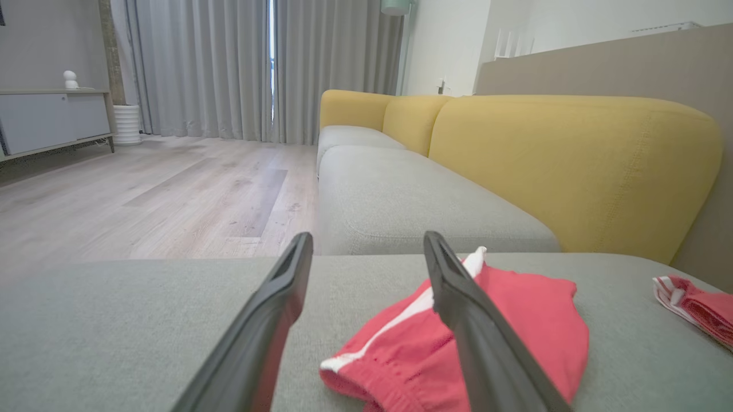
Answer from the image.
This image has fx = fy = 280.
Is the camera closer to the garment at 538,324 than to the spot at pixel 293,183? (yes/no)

yes

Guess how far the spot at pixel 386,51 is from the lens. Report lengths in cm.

roughly 324.7 cm

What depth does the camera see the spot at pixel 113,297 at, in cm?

roughly 28.8 cm

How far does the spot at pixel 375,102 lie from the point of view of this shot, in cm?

roughly 259.9 cm

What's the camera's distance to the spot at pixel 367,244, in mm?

roughly 580 mm

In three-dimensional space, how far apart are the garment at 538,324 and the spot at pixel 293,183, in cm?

roughly 184.1 cm

